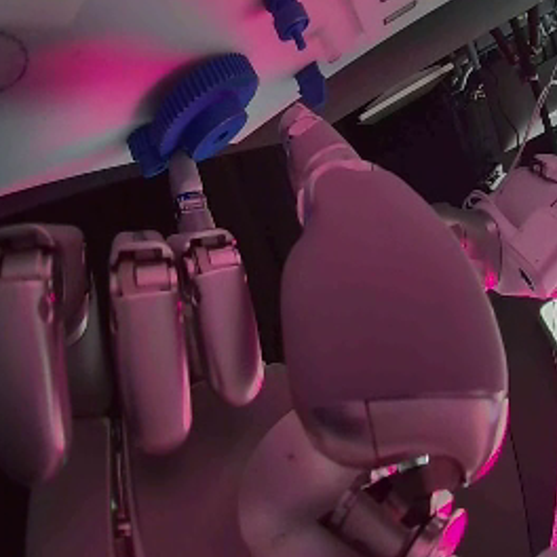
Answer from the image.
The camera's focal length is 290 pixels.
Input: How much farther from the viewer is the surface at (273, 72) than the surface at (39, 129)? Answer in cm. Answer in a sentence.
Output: My estimate is 8.7 centimeters.
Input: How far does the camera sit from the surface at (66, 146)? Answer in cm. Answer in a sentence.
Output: It's about 10.8 centimeters away.
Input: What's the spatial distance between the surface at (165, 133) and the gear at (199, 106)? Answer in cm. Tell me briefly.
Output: About 2.0 centimeters apart.
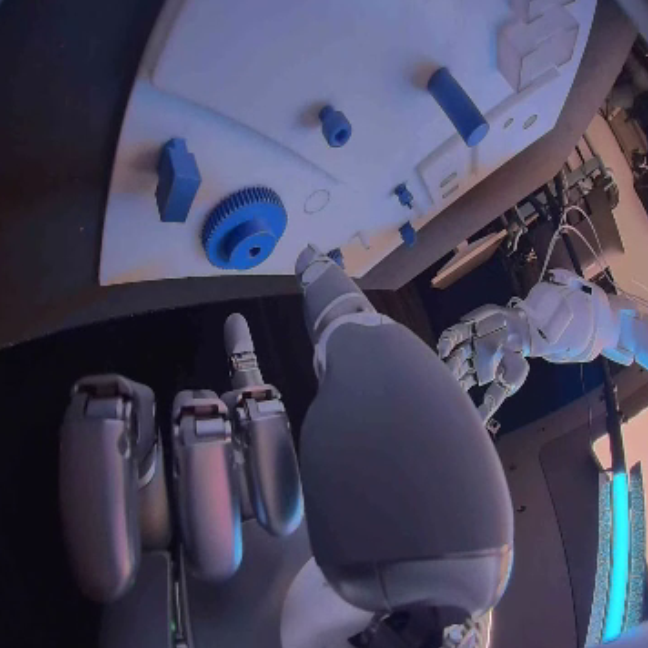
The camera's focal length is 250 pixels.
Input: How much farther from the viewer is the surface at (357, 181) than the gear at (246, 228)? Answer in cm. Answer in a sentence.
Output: My estimate is 4.8 centimeters.
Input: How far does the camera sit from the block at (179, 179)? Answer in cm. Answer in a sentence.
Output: It's about 8.3 centimeters away.
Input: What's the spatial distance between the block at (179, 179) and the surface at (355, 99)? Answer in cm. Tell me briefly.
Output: About 10.2 centimeters apart.
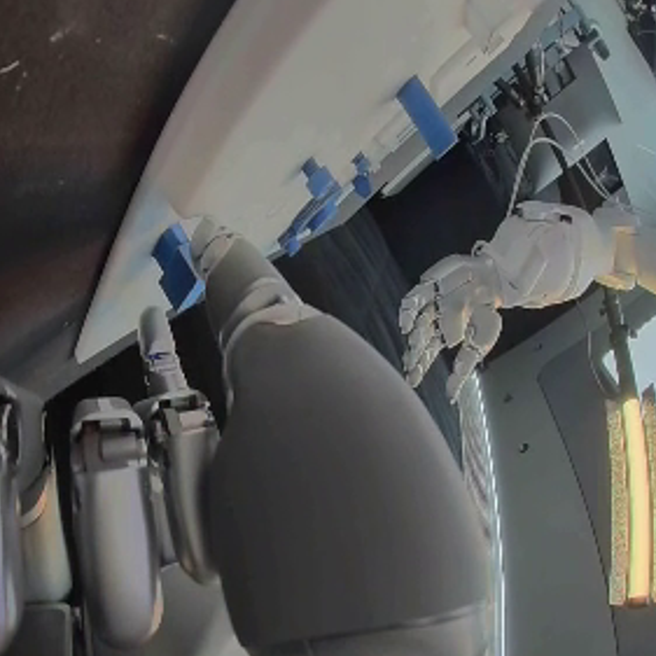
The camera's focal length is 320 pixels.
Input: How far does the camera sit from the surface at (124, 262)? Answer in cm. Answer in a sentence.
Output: It's about 11.0 centimeters away.
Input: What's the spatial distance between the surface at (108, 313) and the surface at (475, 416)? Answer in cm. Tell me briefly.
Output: About 300.4 centimeters apart.
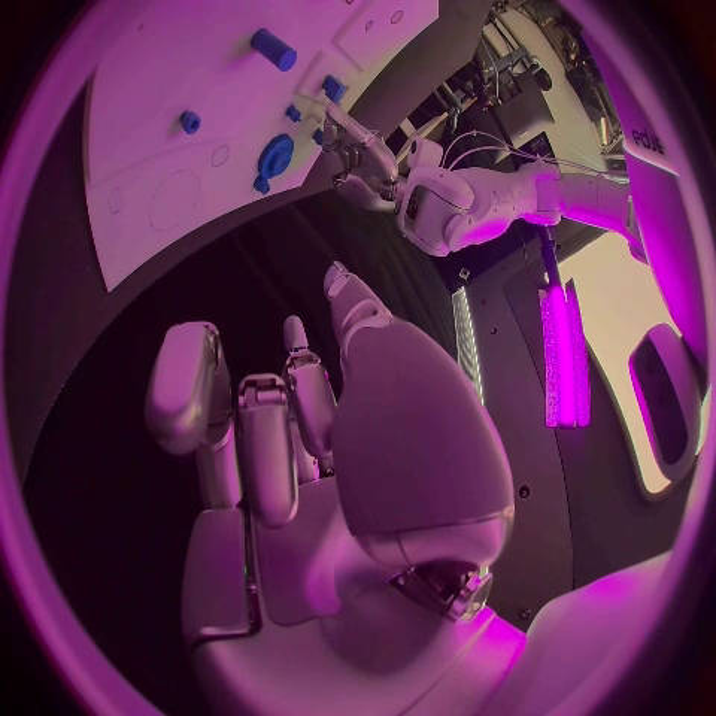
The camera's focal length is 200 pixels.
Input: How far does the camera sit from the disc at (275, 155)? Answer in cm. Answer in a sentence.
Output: It's about 21.5 centimeters away.
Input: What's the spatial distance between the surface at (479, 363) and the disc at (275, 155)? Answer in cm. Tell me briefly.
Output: About 221.1 centimeters apart.
